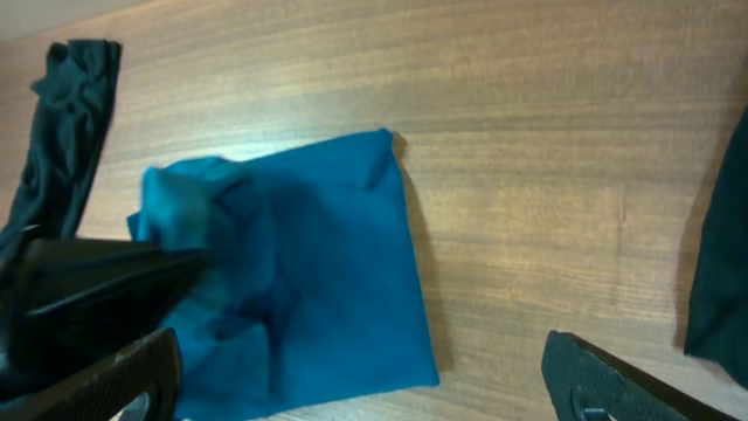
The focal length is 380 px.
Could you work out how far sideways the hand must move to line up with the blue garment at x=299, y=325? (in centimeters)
left by 6.5
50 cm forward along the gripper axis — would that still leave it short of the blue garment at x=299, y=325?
No.
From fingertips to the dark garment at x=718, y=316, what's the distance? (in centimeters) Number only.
28.0
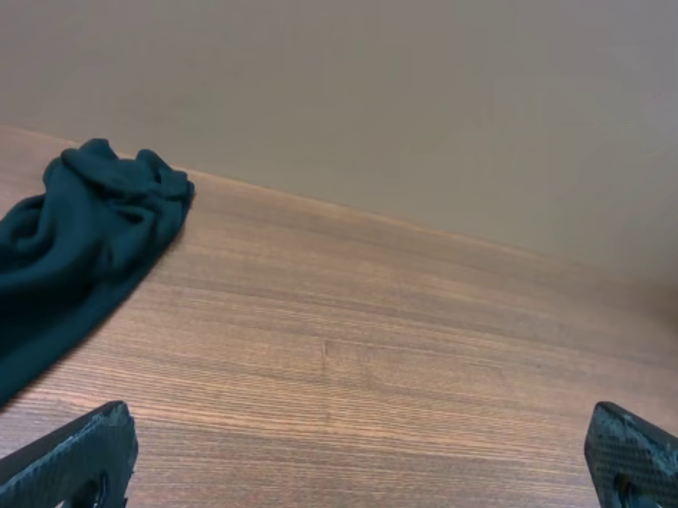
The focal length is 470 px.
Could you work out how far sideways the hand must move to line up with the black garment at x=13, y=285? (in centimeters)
left by 20.8
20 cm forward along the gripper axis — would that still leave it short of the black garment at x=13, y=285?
No.
